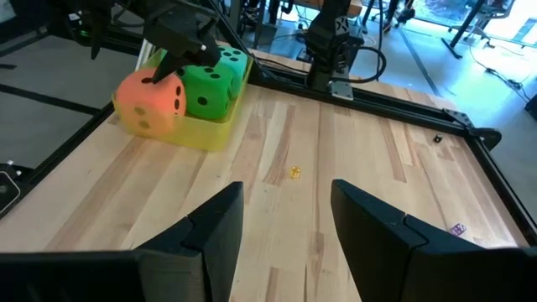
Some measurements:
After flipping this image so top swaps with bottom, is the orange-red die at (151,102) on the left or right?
left

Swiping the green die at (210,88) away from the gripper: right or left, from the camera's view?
left

